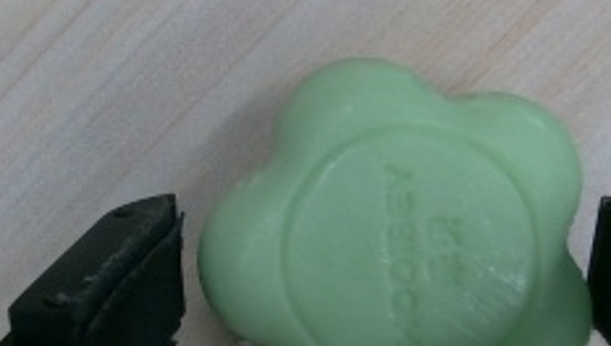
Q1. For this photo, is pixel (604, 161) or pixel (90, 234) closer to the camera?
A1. pixel (90, 234)

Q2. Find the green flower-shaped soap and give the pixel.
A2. (397, 260)

